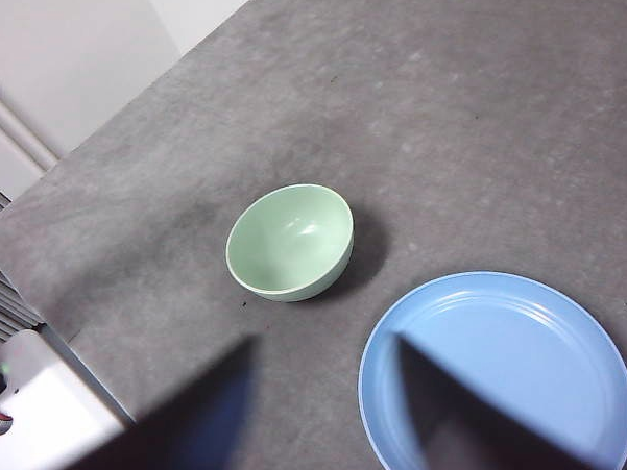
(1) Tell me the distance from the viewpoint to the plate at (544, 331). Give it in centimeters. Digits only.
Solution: 39.4
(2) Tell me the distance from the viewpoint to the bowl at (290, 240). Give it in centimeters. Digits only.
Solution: 51.7
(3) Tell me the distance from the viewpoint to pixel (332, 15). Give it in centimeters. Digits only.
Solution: 80.6
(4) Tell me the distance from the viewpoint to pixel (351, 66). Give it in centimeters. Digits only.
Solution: 70.3
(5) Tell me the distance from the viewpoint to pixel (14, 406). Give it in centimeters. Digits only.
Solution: 51.6
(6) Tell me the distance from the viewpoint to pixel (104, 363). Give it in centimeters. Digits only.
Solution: 51.6
